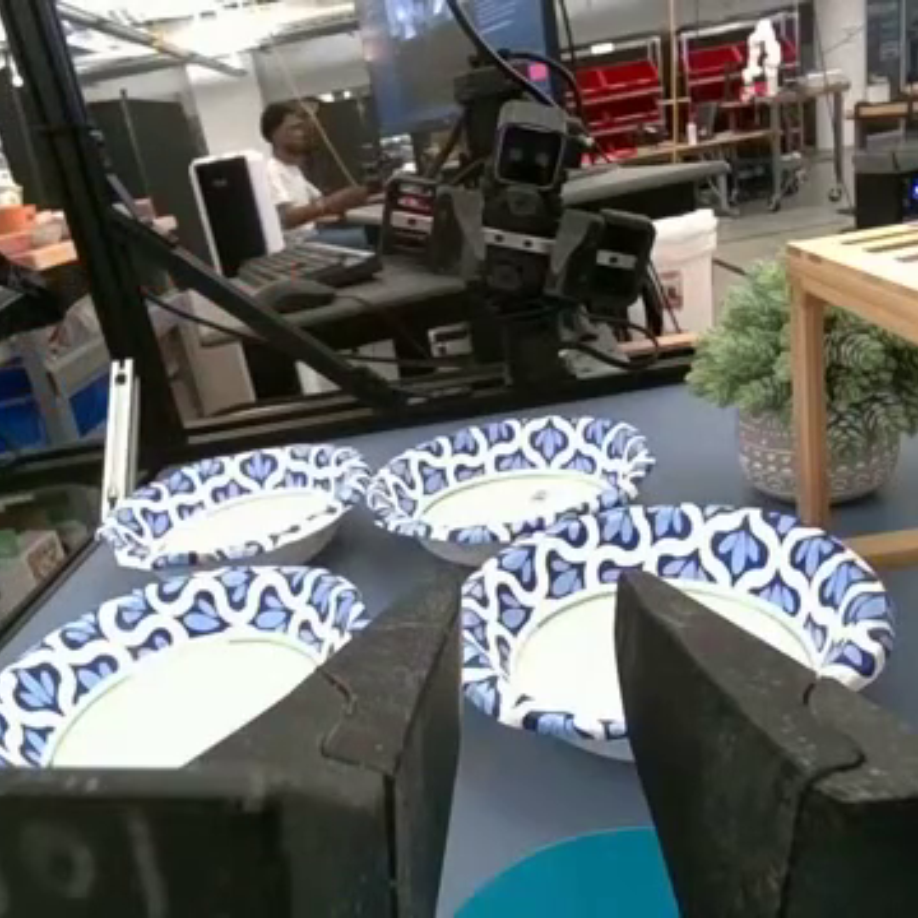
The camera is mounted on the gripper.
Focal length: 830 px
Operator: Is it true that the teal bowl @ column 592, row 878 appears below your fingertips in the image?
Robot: Yes
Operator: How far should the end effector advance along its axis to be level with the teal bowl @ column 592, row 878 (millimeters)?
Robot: 81 mm
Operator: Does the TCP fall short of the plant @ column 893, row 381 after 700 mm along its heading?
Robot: No
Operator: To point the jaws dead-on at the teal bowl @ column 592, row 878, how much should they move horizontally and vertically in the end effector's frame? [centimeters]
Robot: Right: 2.9 cm and down: 13.7 cm
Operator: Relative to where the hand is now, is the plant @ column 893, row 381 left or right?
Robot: Right
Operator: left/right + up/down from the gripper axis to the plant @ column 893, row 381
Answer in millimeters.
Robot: Right: 224 mm and down: 58 mm
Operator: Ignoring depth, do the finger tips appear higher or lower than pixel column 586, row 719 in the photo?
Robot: Higher
